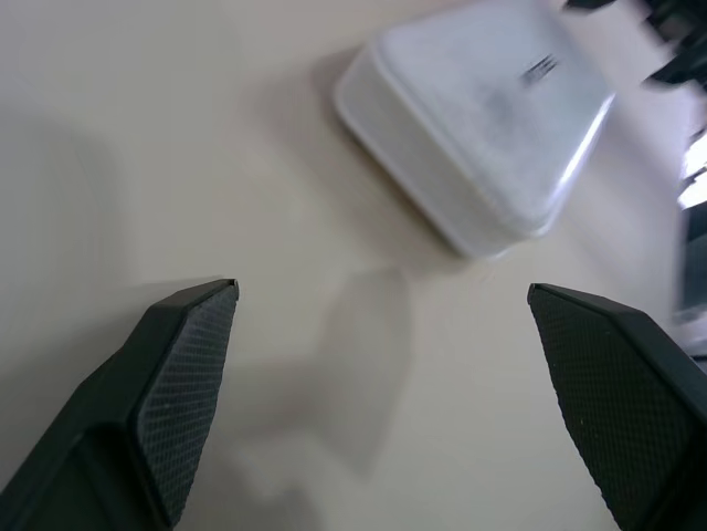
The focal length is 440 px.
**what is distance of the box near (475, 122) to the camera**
13.7 cm

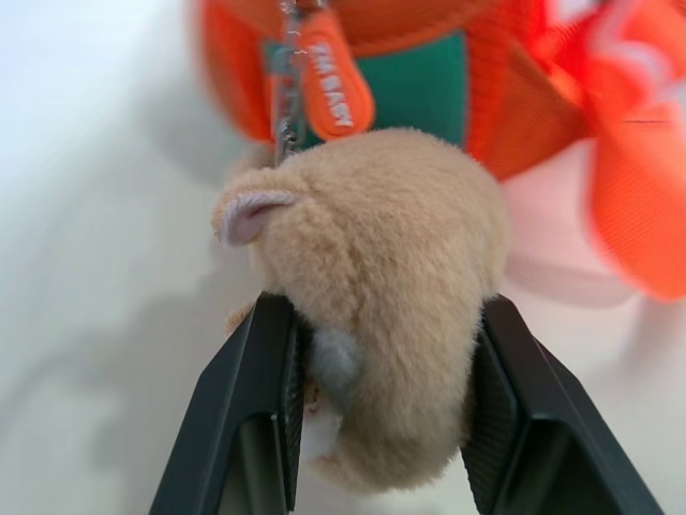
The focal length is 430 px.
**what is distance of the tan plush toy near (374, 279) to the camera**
6.7 cm

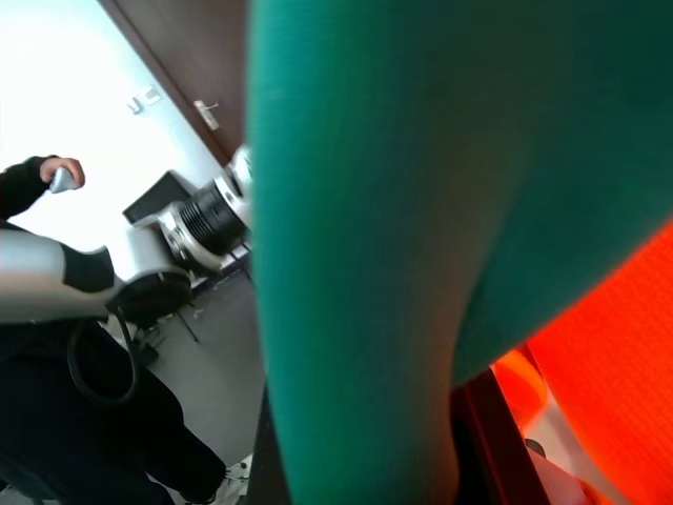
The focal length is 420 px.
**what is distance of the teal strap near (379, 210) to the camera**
5.1 cm

